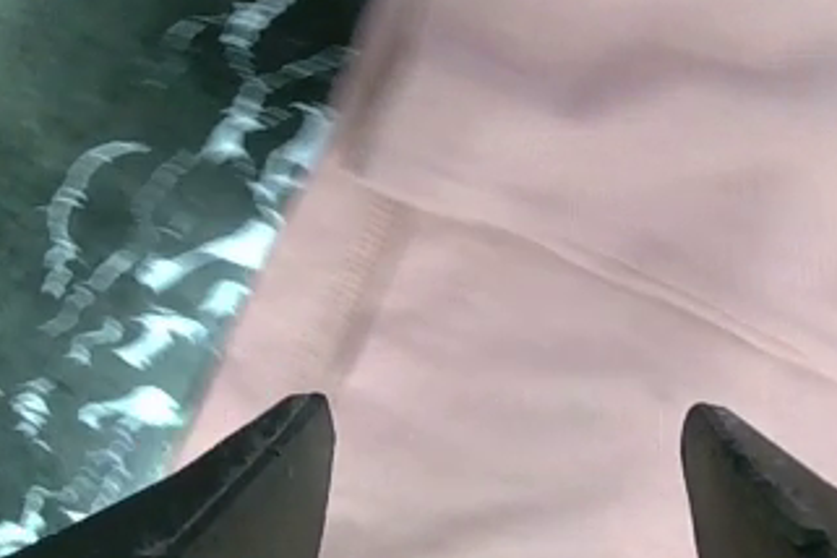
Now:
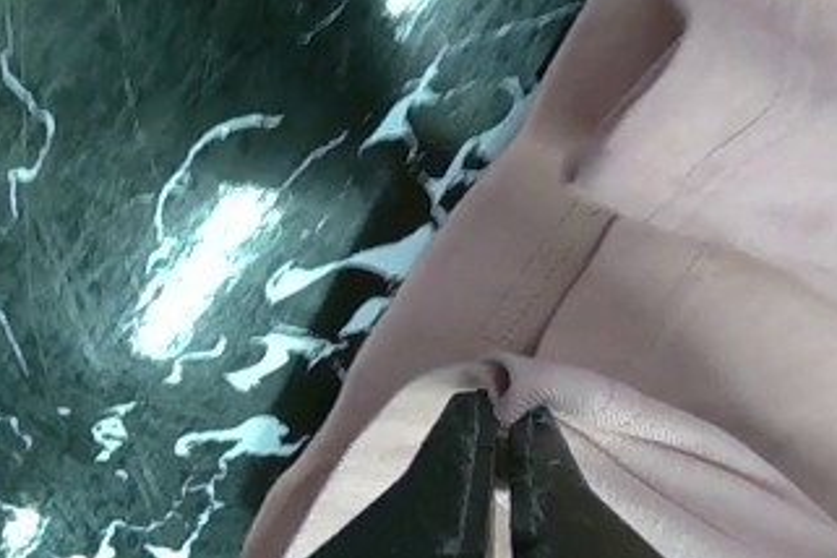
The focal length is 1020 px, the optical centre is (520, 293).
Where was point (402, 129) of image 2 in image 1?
[235, 149]
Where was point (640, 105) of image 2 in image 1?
[386, 105]
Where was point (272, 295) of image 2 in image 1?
[146, 283]
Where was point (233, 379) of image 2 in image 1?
[125, 355]
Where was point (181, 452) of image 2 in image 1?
[85, 421]
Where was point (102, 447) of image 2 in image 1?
[22, 417]
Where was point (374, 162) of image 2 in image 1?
[212, 174]
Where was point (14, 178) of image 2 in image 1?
out of view
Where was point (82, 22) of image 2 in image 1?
out of view
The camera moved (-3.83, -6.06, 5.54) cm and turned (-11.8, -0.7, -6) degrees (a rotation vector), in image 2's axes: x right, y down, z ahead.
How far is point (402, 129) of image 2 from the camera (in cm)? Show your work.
Match in image 1: (235, 149)
Lens distortion: small
With the camera's turn undone = (235, 149) rotated by (11.8, 0.7, 6) degrees = (262, -104)
Shift in y = -104 - 129 = -233 px
Pixels from centre = -104 - 293 = -397 px
Depth = (focal length × move down - pixels from centre × move ahead) / shift = (1020 × (-6.06) - (-397) × 5.54) / (-233) = (-6181.2 - (-2199.38)) / (-233) = -3981.82 / (-233) = 17.1 cm
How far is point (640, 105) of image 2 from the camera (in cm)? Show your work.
Match in image 1: (386, 105)
Lens distortion: small
With the camera's turn undone = (386, 105) rotated by (11.8, 0.7, 6) degrees = (424, -137)
Shift in y = -137 - 105 = -242 px
Pixels from centre = -137 - 293 = -430 px
Depth = (focal length × move down - pixels from centre × move ahead) / shift = (1020 × (-6.06) - (-430) × 5.54) / (-242) = (-6181.2 - (-2382.2)) / (-242) = -3799 / (-242) = 15.7 cm
